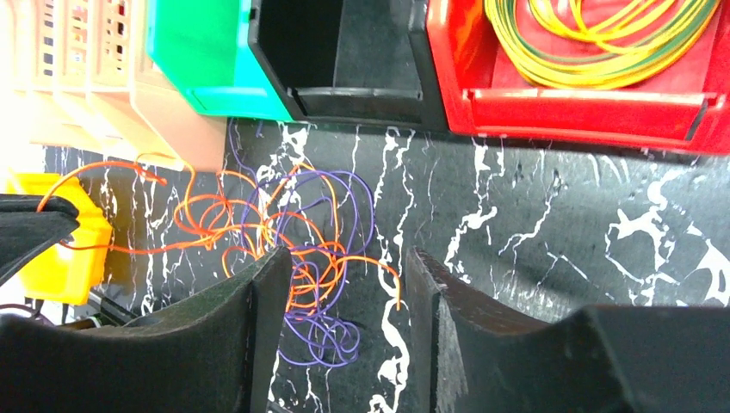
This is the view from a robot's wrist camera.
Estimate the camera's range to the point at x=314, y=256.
0.308 m
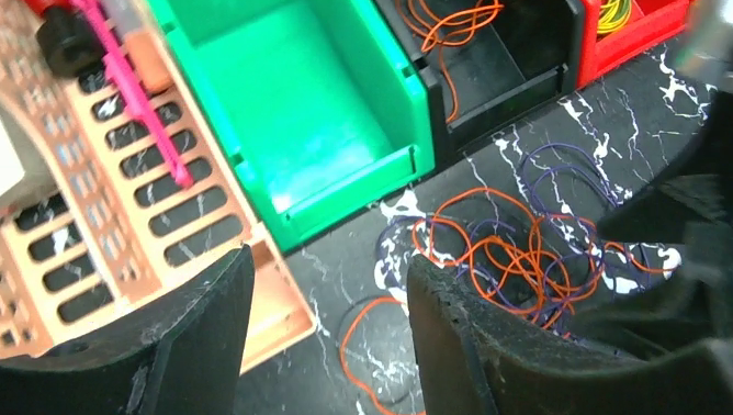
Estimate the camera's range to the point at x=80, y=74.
0.324 m
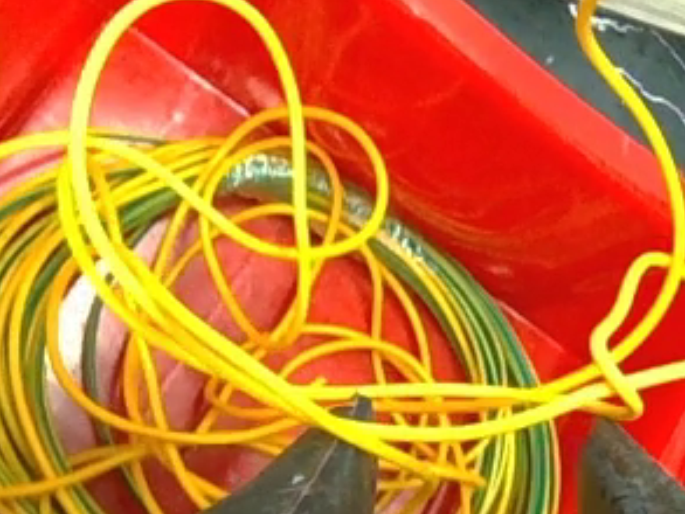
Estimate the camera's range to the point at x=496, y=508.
0.223 m
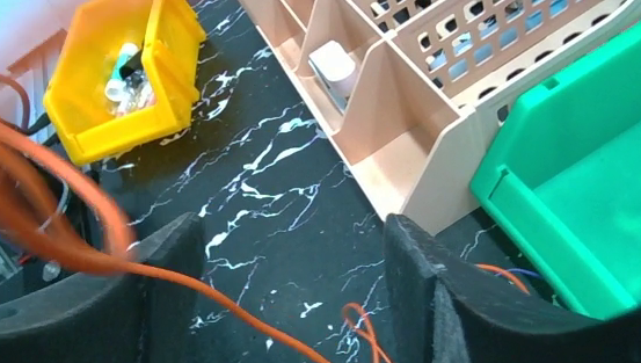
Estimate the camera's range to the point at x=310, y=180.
0.385 m
